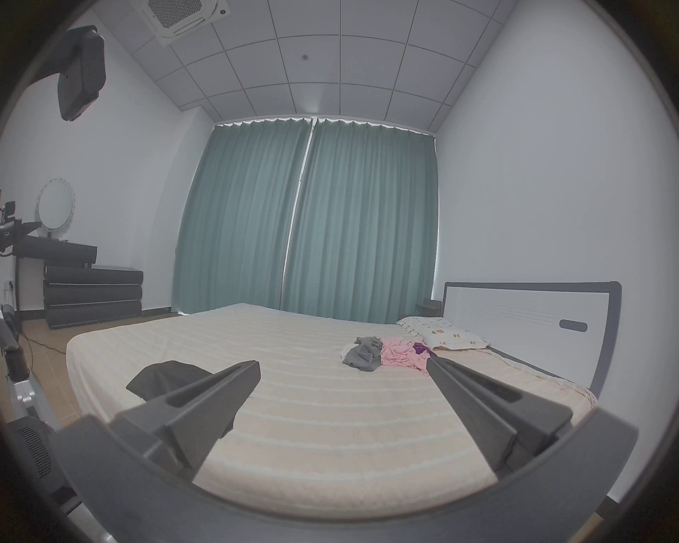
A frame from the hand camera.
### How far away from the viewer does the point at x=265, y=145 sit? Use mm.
approx. 2038 millimeters

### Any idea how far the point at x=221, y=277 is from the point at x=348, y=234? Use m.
approx. 1.615 meters

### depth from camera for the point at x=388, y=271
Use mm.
approx. 1973 millimeters

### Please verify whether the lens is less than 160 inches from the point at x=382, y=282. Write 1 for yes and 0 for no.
1

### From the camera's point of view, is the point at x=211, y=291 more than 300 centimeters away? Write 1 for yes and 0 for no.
0

